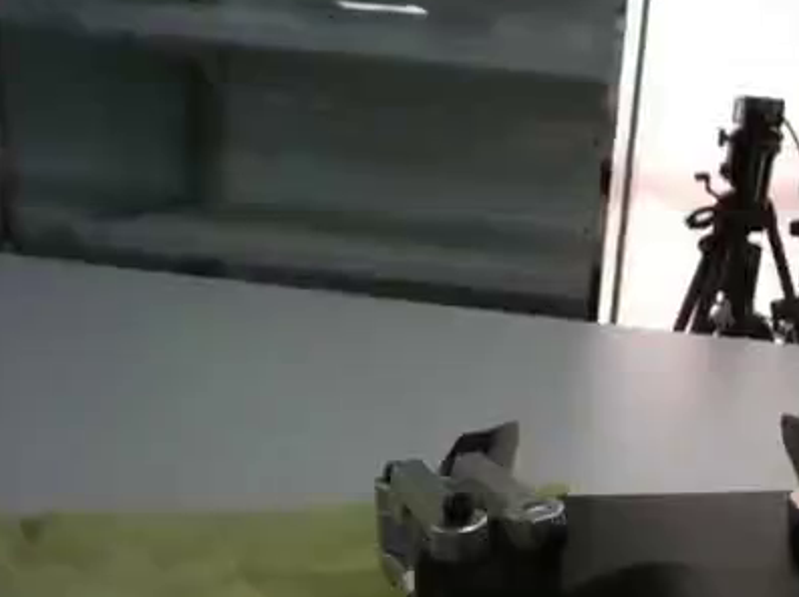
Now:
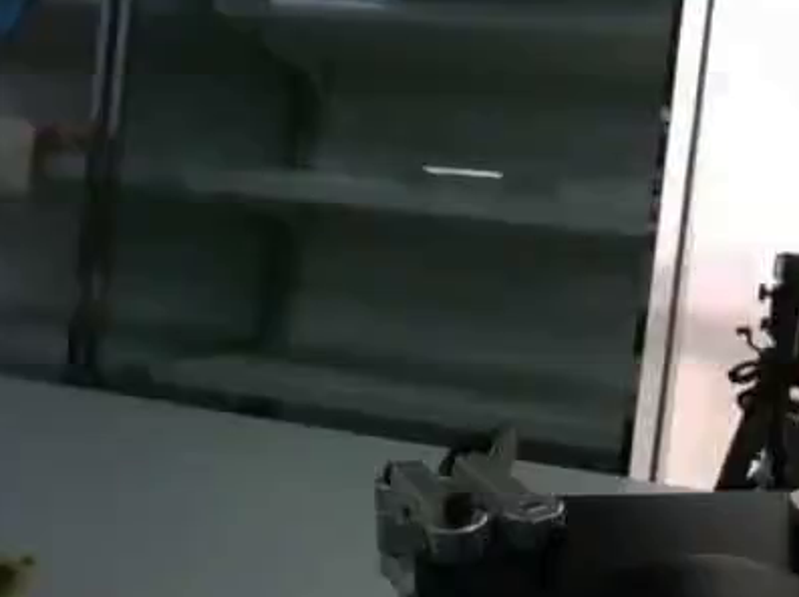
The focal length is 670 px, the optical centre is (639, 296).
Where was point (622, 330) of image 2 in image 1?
[580, 178]
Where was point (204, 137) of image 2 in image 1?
out of view
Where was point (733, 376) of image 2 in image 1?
[691, 222]
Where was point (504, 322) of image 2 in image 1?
[453, 172]
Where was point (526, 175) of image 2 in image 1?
[458, 10]
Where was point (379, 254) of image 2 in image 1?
[311, 100]
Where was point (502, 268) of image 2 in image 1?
[447, 114]
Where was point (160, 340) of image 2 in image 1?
[79, 199]
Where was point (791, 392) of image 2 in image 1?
[750, 237]
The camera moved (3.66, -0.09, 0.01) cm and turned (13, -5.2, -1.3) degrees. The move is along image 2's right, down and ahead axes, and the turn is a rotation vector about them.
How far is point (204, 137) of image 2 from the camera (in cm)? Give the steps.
In image 1: out of view, so can't triangulate
Depth ≈ 130.7 cm
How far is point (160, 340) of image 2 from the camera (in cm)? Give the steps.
In image 1: (79, 199)
Lens distortion: too large to triangulate
Depth ≈ 126.3 cm
